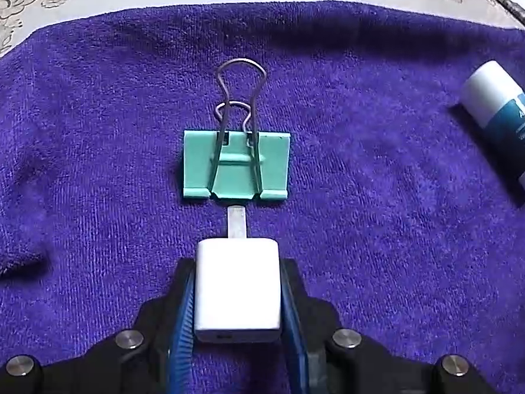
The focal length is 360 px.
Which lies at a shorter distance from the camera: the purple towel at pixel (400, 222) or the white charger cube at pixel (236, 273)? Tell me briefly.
The white charger cube is closer.
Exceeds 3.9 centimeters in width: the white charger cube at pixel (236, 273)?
No.
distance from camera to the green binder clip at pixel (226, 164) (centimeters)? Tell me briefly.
I'd estimate 13.9 centimeters.
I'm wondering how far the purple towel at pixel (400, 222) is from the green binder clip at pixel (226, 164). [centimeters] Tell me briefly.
About 7.8 centimeters, straight-line.
